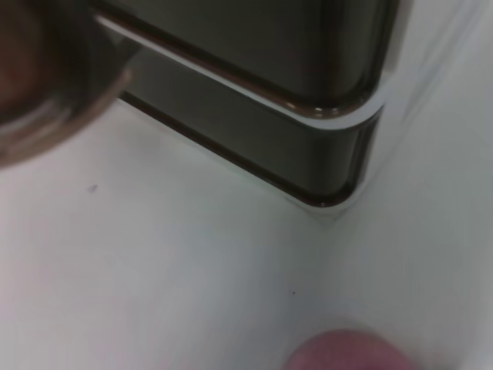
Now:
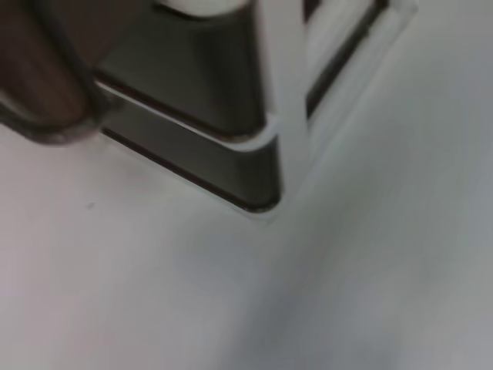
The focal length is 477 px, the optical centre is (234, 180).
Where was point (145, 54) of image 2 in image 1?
out of view
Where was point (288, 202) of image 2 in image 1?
[361, 190]
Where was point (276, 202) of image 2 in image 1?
[350, 193]
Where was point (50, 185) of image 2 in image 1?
[39, 159]
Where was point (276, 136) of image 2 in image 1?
[382, 107]
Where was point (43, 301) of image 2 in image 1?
[32, 315]
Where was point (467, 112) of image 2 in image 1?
out of view
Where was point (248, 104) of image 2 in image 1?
[361, 55]
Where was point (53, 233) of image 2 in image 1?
[44, 224]
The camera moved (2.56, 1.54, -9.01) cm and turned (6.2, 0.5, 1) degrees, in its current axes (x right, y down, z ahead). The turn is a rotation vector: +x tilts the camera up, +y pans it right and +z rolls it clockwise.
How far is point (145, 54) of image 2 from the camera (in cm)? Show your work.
Match in image 1: out of view, so can't triangulate
Estimated depth ≈ 21.7 cm
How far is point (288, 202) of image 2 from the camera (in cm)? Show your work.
Match in image 1: (361, 190)
Lens distortion: small
With the camera's turn undone = (361, 190) rotated by (-6.2, -0.5, -1) degrees = (358, 240)
Disparity in x = 358 - 288 = 70 px
Pixels from centre = 358 - 234 = 124 px
Depth = (focal length · move right - pixels from centre · move ahead) / disparity = (477 · 2.56 - 124 · (-9.01)) / 70 = (1221.12 - (-1117.24)) / 70 = 2338.36 / 70 = 33.4 cm
